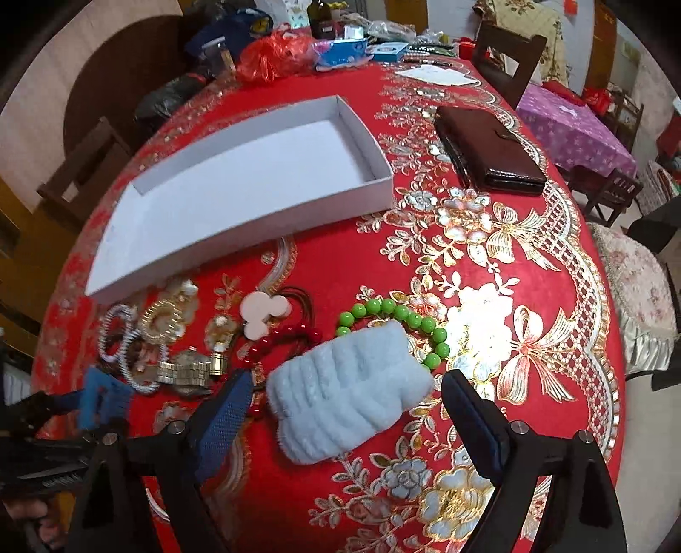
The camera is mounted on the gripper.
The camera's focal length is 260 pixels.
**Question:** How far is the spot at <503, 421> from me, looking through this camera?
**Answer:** 7.1 cm

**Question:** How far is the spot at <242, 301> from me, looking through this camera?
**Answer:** 18.7 cm

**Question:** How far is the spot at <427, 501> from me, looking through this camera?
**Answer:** 11.4 cm

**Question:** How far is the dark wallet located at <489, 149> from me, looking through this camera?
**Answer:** 20.4 cm

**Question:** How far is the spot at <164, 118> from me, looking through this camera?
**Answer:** 56.0 cm

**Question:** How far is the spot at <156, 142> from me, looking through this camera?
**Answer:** 42.8 cm

